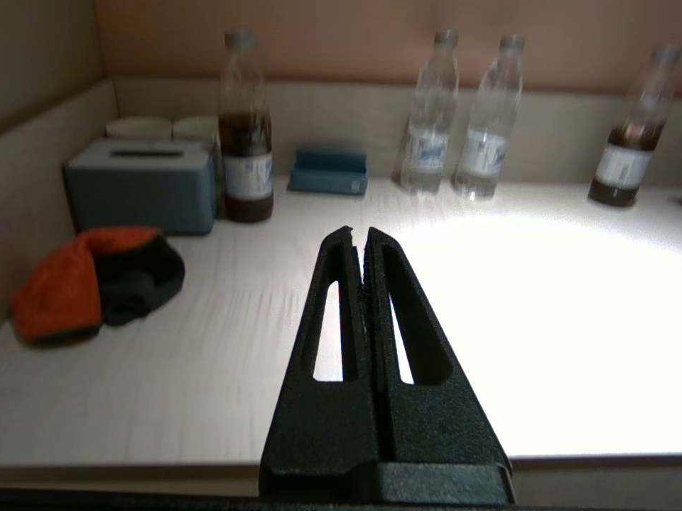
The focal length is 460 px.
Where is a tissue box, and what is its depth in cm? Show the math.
Position in the image: (141, 182)
Edges: (65, 183), (215, 188)
Apparent span = sqrt((215 - 65)**2 + (188 - 183)**2) = 150 px
Actual span ~ 16.5 cm
Depth = focal length * actual span / apparent span = 460 * 16.5 / 150 = 50.6 cm
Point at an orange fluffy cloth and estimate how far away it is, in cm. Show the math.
Position in the image: (109, 277)
Edges: (13, 313), (173, 250)
Apparent span = sqrt((173 - 13)**2 + (313 - 250)**2) = 172 px
Actual span ~ 15.3 cm
Depth = focal length * actual span / apparent span = 460 * 15.3 / 172 = 40.9 cm
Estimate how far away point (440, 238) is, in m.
0.596
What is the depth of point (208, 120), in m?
0.683
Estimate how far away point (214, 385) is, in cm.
36.9
